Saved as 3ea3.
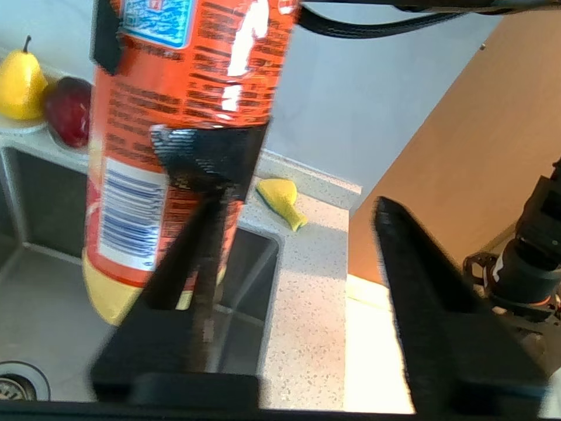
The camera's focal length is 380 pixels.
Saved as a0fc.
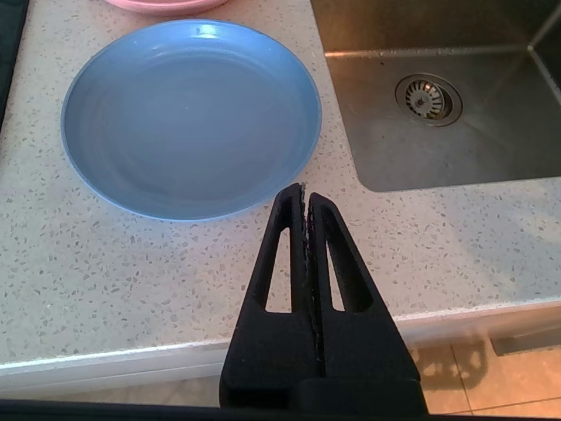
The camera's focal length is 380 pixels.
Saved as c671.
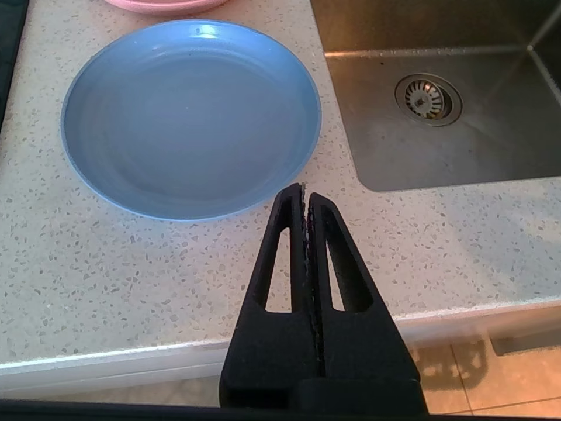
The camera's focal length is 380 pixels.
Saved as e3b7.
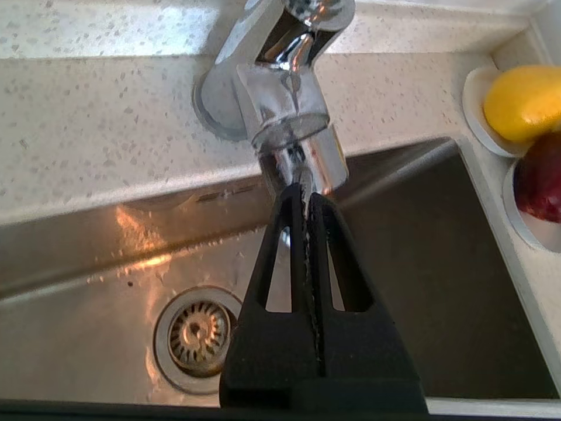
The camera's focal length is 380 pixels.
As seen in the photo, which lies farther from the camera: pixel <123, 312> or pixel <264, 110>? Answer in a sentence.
Ranking pixel <123, 312> and pixel <264, 110> by depth, the farther comes out as pixel <123, 312>.
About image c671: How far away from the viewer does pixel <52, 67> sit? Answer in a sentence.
Pixel <52, 67> has a depth from the camera of 12.4 inches.
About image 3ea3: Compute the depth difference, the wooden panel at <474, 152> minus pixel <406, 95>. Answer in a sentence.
From the viewpoint, the wooden panel at <474, 152> is farther than pixel <406, 95> by approximately 30.5 inches.
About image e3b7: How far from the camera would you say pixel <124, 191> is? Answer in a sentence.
As far as I can tell, pixel <124, 191> is 7.6 inches from the camera.
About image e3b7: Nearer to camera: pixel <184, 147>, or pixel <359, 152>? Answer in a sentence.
Between pixel <184, 147> and pixel <359, 152>, the one that comes first in depth is pixel <184, 147>.
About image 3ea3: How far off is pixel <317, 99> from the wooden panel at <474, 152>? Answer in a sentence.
The direct distance between the wooden panel at <474, 152> and pixel <317, 99> works out to 38.0 inches.
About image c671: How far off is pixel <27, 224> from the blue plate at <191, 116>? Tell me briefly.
Straight-line distance, the blue plate at <191, 116> to pixel <27, 224>: 5.6 inches.
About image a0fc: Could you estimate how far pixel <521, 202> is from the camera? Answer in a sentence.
Seen from the camera, pixel <521, 202> lies at a depth of 12.1 inches.
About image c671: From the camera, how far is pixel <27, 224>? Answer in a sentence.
From the lens, pixel <27, 224> is about 9.8 inches away.
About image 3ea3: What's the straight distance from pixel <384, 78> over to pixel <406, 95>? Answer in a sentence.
Measured point to point, pixel <384, 78> and pixel <406, 95> are 1.5 inches apart.
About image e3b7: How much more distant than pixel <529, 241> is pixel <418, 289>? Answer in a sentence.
Relative to pixel <529, 241>, pixel <418, 289> is further back by 3.4 inches.
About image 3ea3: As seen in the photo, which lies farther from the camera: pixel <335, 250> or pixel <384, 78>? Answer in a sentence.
Depth comparison of pixel <335, 250> and pixel <384, 78>: the farther is pixel <335, 250>.
